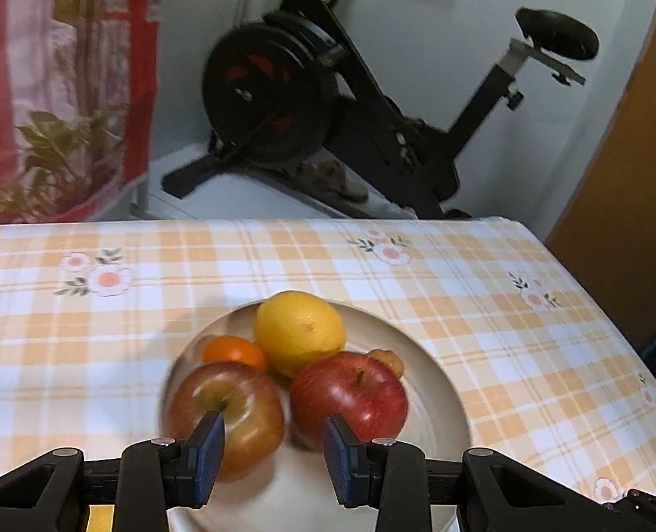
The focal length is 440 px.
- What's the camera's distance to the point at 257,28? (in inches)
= 45.7
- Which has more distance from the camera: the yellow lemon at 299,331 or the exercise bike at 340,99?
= exercise bike
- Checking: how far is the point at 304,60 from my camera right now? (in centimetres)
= 114.3
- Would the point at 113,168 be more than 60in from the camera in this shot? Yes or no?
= no
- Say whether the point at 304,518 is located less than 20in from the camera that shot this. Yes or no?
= yes
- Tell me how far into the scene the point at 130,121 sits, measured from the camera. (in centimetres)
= 84.2
